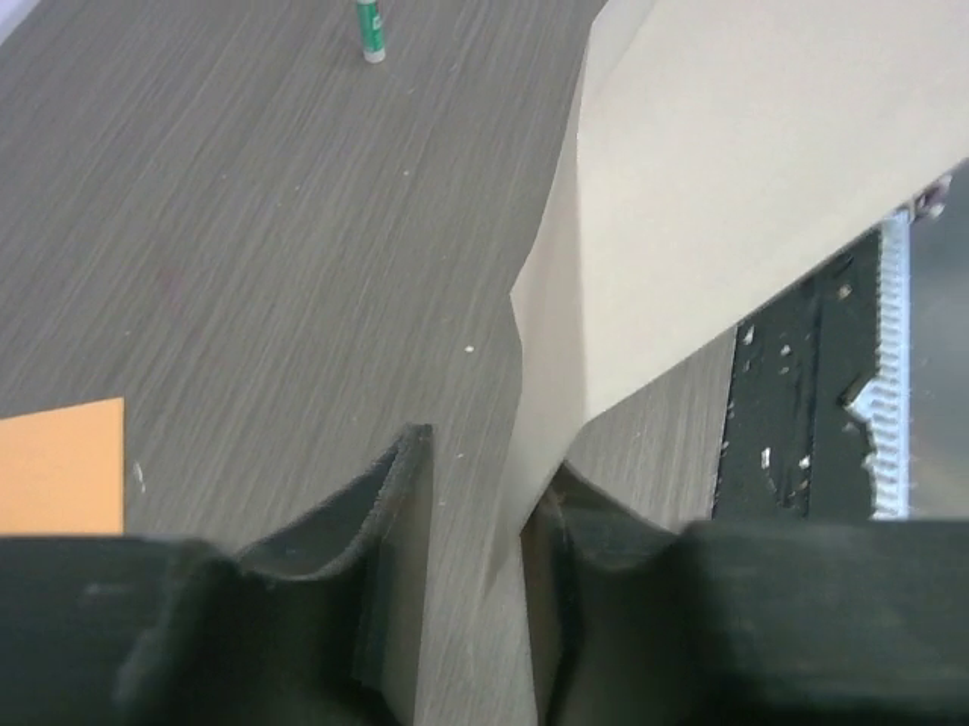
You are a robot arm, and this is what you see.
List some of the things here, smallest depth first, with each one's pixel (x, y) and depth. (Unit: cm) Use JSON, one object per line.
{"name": "orange paper", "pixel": [62, 471], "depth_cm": 39.2}
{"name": "green glue stick", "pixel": [373, 24], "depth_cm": 51.9}

